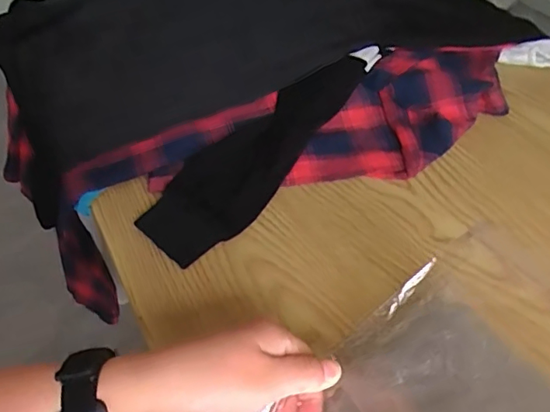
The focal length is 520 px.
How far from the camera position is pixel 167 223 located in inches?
18.83

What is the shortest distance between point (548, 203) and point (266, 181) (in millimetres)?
260

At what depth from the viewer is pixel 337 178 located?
0.52 metres

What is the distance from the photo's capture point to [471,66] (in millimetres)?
621

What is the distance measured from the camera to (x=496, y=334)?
36.6cm

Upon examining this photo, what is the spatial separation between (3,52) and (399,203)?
0.53m

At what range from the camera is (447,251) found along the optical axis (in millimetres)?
450

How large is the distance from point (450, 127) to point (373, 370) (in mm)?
308

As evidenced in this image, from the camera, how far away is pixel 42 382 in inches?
11.47

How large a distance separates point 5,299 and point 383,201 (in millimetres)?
1263

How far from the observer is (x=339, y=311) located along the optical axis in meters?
0.42

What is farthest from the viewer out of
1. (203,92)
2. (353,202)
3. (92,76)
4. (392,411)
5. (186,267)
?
(92,76)

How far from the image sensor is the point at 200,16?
2.136 feet

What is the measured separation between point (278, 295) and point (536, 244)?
22.4 centimetres

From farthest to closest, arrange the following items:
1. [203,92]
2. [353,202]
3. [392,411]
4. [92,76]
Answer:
[92,76], [203,92], [353,202], [392,411]

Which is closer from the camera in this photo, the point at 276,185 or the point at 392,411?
the point at 392,411

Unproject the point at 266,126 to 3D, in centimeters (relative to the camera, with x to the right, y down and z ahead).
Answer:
(-1.0, -8.4, 54.4)

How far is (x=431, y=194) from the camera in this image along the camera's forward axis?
0.50 m

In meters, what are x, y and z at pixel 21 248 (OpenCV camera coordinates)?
(-0.671, 0.113, 1.364)

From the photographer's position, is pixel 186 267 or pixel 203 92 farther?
pixel 203 92

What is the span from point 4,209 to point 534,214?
4.542 ft

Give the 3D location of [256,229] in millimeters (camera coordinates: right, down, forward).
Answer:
(-17, 21, 477)
